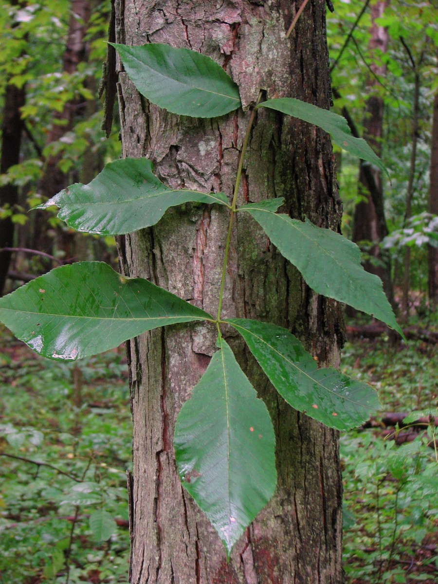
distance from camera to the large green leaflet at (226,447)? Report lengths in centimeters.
55.9 cm
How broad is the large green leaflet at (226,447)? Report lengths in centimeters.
8.1 cm
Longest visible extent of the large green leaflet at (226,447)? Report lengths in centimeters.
17.5 cm
